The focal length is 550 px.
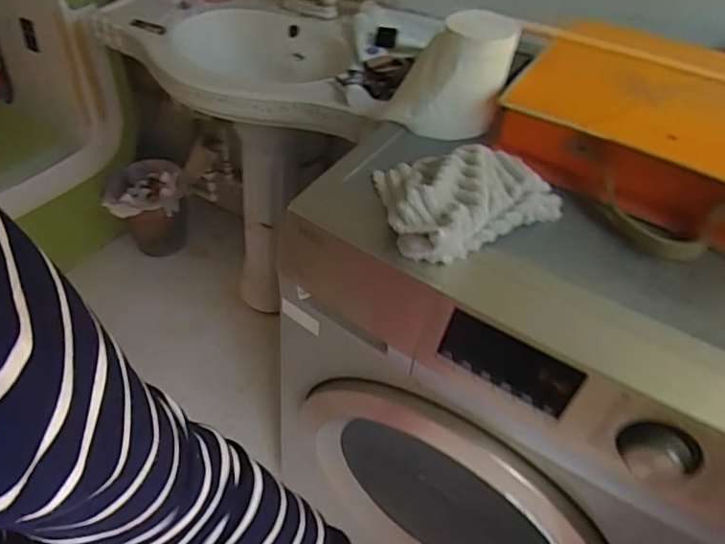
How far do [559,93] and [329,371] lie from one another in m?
0.450

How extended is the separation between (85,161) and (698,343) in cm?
154.6

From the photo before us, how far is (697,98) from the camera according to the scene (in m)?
0.753

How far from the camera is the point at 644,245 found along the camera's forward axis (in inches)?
26.45

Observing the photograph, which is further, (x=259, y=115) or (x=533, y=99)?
(x=259, y=115)

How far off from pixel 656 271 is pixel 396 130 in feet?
1.183

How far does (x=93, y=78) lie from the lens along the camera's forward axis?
1.412m

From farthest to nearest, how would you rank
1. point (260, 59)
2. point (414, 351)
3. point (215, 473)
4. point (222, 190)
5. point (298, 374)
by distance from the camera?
point (222, 190)
point (260, 59)
point (298, 374)
point (414, 351)
point (215, 473)

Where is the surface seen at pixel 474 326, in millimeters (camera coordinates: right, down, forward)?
(109, 56, 589)

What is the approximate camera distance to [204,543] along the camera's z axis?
1.022 ft

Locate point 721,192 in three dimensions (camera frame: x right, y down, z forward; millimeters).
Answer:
(361, -80, 651)

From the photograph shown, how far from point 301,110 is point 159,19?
1.641 feet

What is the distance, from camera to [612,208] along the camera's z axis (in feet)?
2.287

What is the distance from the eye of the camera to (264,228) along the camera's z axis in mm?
1459

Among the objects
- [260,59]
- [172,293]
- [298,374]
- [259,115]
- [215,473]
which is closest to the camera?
[215,473]

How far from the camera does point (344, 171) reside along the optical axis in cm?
71.5

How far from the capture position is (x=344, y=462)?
0.899 meters

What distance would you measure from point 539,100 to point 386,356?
356 mm

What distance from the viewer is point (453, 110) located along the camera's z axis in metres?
0.775

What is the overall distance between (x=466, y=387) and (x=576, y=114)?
34.7 centimetres

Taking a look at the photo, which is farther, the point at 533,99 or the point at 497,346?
the point at 533,99

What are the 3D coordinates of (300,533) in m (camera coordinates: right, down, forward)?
(-0.042, 0.175, 0.361)

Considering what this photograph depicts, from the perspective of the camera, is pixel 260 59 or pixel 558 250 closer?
pixel 558 250
